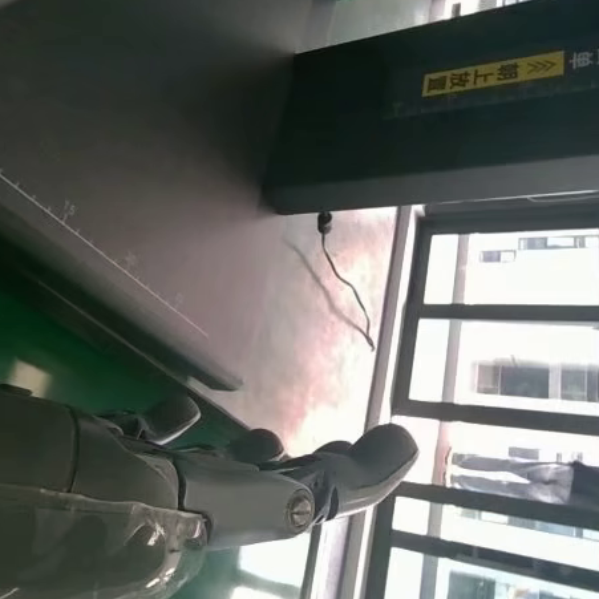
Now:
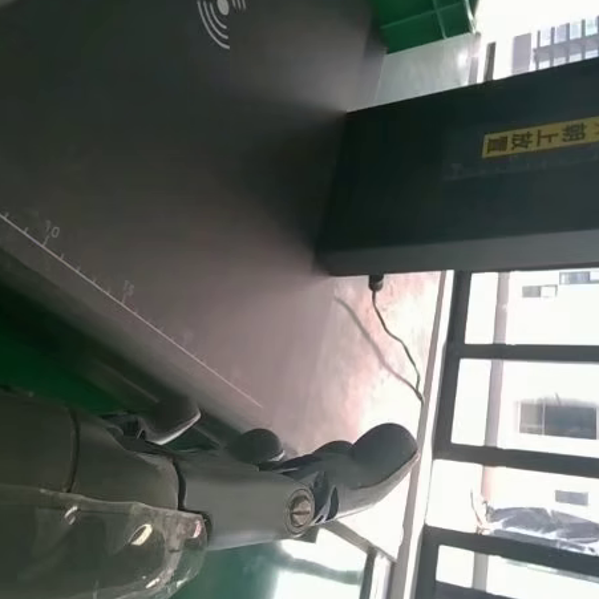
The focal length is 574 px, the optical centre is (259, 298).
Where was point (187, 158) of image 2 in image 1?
[130, 85]
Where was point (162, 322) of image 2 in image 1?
[105, 244]
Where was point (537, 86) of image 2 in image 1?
[473, 27]
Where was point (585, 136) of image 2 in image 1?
[517, 75]
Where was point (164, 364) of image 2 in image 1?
[107, 285]
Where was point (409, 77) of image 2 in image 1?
[360, 21]
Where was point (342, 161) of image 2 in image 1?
[290, 102]
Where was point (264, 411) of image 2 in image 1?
[210, 340]
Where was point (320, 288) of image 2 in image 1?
[269, 228]
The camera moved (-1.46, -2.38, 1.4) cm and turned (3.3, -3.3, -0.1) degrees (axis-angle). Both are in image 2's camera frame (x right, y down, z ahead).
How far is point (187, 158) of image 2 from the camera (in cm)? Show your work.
In image 1: (130, 85)
Lens distortion: small
Corrected for the turn = (130, 85) rotated by (-3.3, 3.3, 0.1) degrees = (167, 124)
Parallax in y = 124 - 158 = -34 px
Pixels from centre = 124 - 298 = -174 px
Depth = (focal length * move down - pixels from centre * move ahead) / parallax = (574 * (-2.38) - (-174) * 1.4) / (-34) = (-1366.12 - (-243.6)) / (-34) = -1122.52 / (-34) = 33.0 cm
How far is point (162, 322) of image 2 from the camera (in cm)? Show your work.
In image 1: (105, 244)
Lens distortion: small
Corrected for the turn = (105, 244) rotated by (-3.3, 3.3, 0.1) degrees = (141, 277)
Parallax in y = 277 - 322 = -45 px
Pixels from centre = 277 - 298 = -21 px
Depth = (focal length * move down - pixels from centre * move ahead) / parallax = (574 * (-2.38) - (-21) * 1.4) / (-45) = (-1366.12 - (-29.4)) / (-45) = -1336.72 / (-45) = 29.7 cm
